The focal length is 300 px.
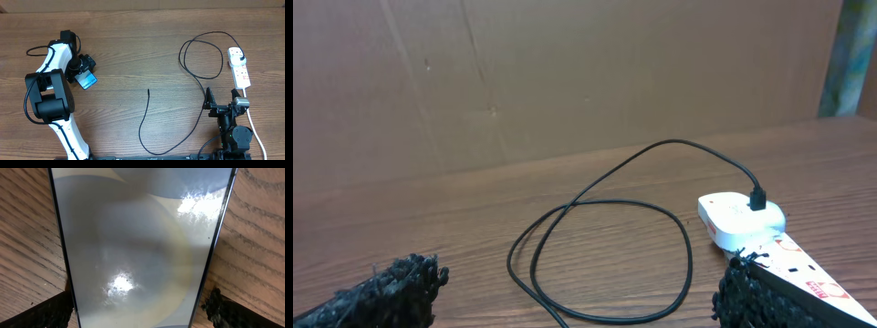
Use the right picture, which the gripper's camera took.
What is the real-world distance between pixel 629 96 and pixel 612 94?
33 millimetres

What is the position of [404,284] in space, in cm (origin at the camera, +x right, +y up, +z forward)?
(-4.6, -3.2, 7.7)

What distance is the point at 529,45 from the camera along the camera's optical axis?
0.552 metres

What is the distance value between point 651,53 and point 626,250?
0.378 meters

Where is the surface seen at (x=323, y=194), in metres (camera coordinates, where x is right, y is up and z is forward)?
(-0.585, -0.072, 0.661)

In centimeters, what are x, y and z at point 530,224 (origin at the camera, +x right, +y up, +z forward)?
(-7.8, -9.0, 43.9)

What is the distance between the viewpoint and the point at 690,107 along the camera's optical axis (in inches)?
23.66

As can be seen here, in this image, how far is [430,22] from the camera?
21.03 inches

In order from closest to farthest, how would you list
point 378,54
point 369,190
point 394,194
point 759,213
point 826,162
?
1. point 759,213
2. point 826,162
3. point 378,54
4. point 394,194
5. point 369,190

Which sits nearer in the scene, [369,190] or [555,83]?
[555,83]

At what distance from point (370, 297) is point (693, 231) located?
1.183 feet

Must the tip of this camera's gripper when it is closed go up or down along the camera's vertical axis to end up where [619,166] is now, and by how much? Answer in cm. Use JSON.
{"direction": "up", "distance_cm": 2.8}

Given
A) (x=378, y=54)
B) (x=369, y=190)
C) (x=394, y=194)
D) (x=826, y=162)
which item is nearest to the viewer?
(x=826, y=162)

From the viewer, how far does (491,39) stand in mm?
547

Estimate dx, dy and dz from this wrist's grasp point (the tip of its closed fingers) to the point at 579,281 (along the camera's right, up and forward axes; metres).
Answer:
(-0.002, -0.096, 0.233)

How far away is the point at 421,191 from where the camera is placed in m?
0.593

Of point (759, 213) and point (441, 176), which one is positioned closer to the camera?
point (759, 213)

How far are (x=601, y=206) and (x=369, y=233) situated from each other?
386 mm

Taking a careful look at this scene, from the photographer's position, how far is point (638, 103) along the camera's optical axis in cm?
59.7

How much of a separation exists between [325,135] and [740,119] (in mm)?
872

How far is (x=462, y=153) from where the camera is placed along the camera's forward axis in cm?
64.1

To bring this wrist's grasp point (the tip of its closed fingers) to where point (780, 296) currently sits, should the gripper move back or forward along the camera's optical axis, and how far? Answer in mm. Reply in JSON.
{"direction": "back", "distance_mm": 26}

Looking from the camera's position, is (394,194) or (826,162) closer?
(826,162)

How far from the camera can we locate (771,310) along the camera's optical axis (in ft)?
0.237

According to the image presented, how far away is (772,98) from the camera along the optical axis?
0.593m

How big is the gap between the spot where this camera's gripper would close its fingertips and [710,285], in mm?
255

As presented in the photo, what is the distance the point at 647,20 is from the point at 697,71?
13.8 cm
